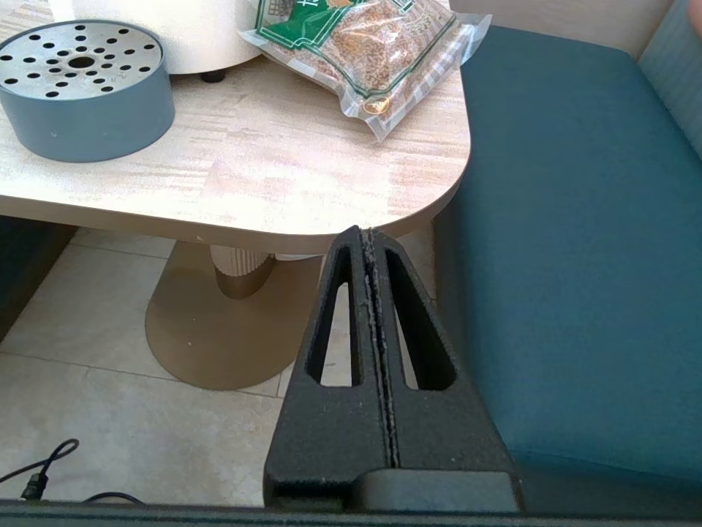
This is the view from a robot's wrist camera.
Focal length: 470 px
1. What's the range from the camera to pixel (246,345), in centimetres? Answer in a sentence.
From where the picture was taken, pixel (246,345) is about 99.2 cm away.
2. what depth is pixel (236,33) at
In centimetres, please. Answer in a sentence.
The photo places pixel (236,33) at a depth of 38.6 cm.
3. How far does pixel (602,57) lie from the point of view of this shot, in centimetres? Answer in a sentence.
The range from the camera to pixel (602,57) is 118.8 cm.
4. pixel (684,233) or pixel (572,124) nearer to camera
Answer in a sentence.
When pixel (684,233) and pixel (572,124) are compared by distance to the camera, the closer is pixel (684,233).
5. Is pixel (119,39) less than 70 cm from the camera?
yes
6. Please tell me the depth of pixel (590,161) as seen from the camera. In centimetres, please. Answer in a sentence.
The camera sees pixel (590,161) at a depth of 89.2 cm.
7. Estimate how far pixel (246,345) lies from pixel (602,57) in the physical scene. In centimetres, please. Answer in a sentence.
A string stretched from pixel (602,57) to pixel (246,345) would measure 110.6 cm.
8. How far does pixel (590,161) sit from pixel (572,124), in centimetres? Answer in a sentence.
A straight line from pixel (572,124) to pixel (590,161) would be 12.1 cm long.
